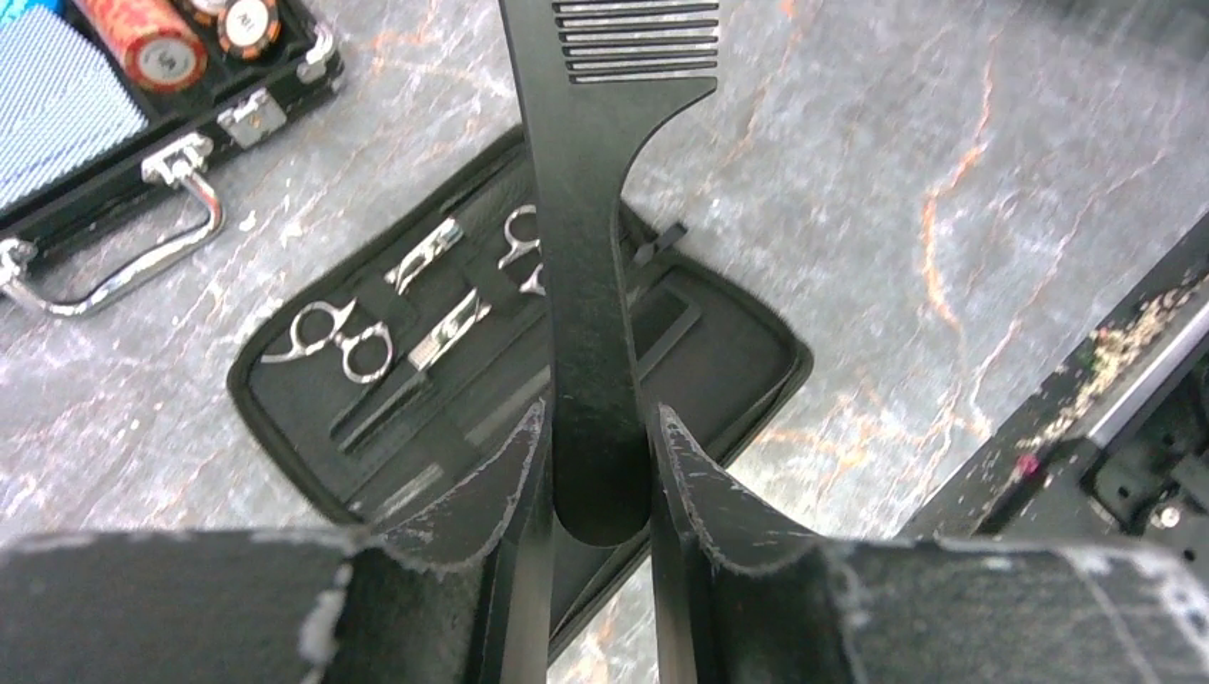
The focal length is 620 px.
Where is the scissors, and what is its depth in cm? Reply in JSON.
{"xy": [345, 342], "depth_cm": 30.7}
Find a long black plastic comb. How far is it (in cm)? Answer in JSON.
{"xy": [610, 57], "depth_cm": 11.8}
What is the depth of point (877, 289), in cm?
34.2
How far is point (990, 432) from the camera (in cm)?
32.3
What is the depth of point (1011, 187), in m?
0.36
